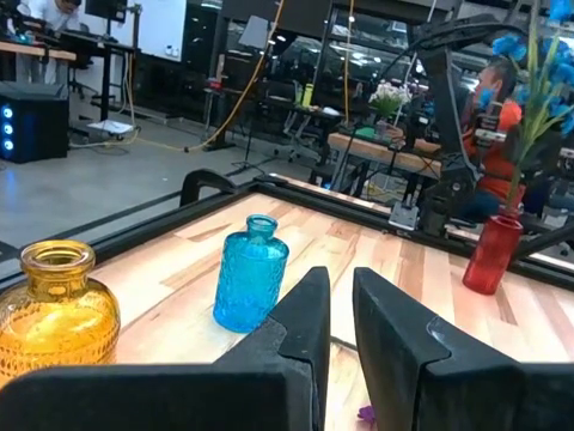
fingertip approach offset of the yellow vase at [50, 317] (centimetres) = 7
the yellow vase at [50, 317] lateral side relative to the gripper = left
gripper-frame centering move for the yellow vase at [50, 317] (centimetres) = 14 to the left / 6 down
